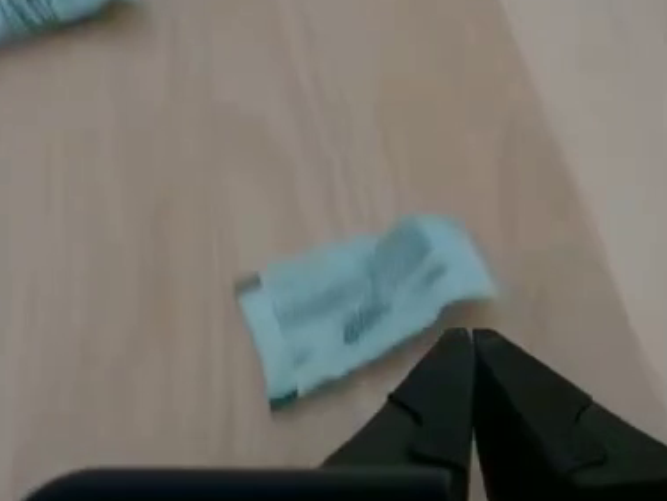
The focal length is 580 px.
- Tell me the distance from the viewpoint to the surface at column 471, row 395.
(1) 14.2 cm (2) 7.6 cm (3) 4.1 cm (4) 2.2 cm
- 2
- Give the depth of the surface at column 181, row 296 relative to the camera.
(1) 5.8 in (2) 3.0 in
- 1
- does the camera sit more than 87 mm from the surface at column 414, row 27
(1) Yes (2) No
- 1
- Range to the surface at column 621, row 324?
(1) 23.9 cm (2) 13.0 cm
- 2
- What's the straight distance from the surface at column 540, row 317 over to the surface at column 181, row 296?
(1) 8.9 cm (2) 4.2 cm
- 1
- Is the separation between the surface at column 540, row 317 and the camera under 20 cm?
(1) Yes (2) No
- 1
